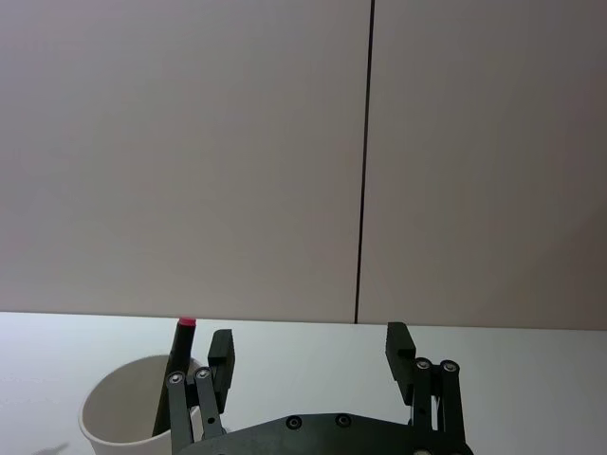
**Report the depth value at the pen holder at column 128, row 415. A rough figure will do.**
approx. 30 centimeters

**Please verify whether the lens is less than 10 centimeters from the surface at column 148, row 427.**
no

**Estimate depth: the surface at column 450, row 45. A rough figure will do.**
approx. 41 centimeters

**how far away is the surface at column 171, row 58 from the camera in this shot
A rough figure will do.**
approx. 44 centimeters

**What's the distance from my viewpoint to the surface at column 27, row 319? A rough figure will do.**
approx. 56 centimeters

